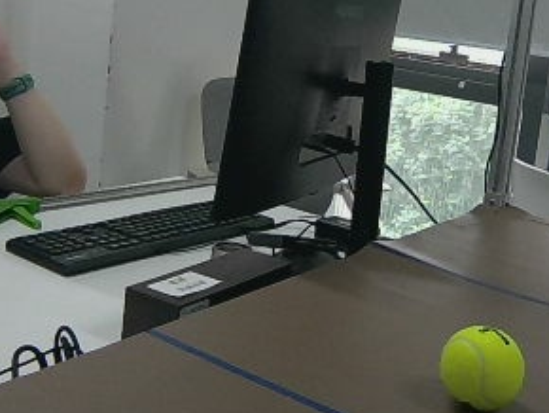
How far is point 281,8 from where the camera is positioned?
1062 mm

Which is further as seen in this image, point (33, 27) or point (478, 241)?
point (33, 27)

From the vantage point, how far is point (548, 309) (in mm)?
981

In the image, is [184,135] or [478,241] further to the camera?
[184,135]

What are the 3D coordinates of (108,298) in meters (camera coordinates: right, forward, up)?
(-0.212, 1.167, -0.117)

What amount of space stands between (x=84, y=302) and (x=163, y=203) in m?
0.515

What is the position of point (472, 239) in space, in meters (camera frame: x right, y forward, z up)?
(0.279, 1.232, -0.047)

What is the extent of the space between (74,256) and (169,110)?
140.7 cm

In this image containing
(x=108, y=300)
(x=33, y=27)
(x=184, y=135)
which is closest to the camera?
(x=108, y=300)

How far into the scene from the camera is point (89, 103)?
8.019 ft

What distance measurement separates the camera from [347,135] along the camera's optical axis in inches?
53.48

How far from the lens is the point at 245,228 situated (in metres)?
1.502

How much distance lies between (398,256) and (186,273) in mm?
266

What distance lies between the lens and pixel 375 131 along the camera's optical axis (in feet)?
4.056

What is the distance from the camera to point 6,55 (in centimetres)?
159.8

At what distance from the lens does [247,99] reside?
1047mm

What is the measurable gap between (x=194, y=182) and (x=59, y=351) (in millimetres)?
966

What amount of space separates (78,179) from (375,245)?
0.712 m

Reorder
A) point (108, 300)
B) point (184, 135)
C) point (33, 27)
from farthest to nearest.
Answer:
point (184, 135) → point (33, 27) → point (108, 300)

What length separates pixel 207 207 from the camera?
1.594 metres

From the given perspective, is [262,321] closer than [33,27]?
Yes

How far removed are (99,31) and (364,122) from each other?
52.92 inches

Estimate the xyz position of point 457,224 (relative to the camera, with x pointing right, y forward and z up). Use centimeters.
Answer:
(27.2, 130.4, -2.7)
